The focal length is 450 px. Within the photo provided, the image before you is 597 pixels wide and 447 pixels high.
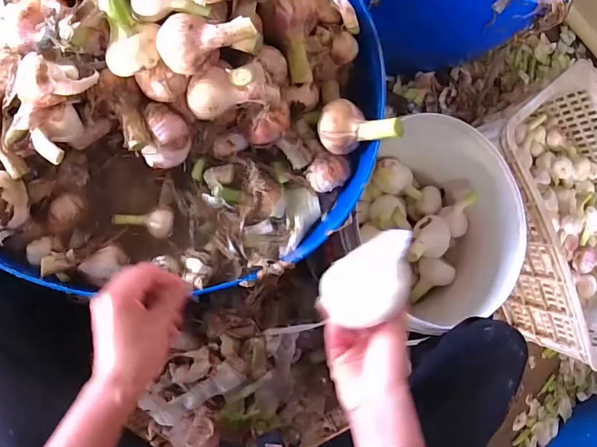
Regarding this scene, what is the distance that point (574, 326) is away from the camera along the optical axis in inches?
29.80

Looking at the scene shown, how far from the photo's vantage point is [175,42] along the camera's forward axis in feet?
1.21

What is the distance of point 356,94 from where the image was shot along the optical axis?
0.54 m

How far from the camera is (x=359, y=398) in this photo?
1.176 feet

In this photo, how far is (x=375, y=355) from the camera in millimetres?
376

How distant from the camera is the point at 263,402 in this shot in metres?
0.57

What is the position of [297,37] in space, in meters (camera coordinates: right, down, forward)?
(0.007, -0.206, 0.466)

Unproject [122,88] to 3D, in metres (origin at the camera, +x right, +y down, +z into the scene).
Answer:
(-0.169, -0.140, 0.409)

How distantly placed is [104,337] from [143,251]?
191mm

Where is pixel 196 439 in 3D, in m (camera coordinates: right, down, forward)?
(-0.127, 0.285, 0.528)

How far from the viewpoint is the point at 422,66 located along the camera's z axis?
905 mm

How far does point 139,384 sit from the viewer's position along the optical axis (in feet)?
1.02

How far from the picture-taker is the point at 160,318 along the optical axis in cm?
34.2
